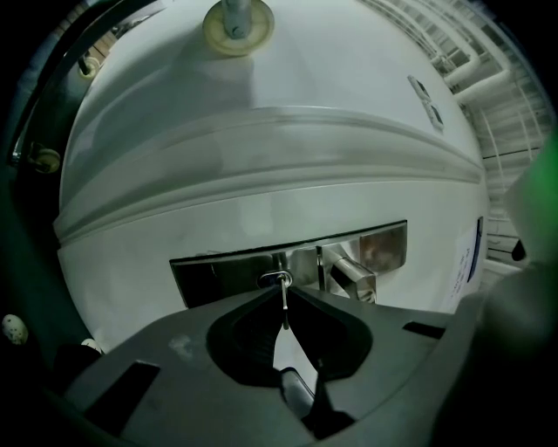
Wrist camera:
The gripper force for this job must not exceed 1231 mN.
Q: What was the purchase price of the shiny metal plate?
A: Cannot be determined from the photo.
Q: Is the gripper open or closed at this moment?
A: The gripper appears to be closed, with its black finger tips brought together around a small metal item.
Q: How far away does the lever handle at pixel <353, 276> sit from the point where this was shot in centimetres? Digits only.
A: 10.0
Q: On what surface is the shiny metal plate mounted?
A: A white door-like panel.
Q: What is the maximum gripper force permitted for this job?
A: The maximum permitted gripper force is 1231 mN.
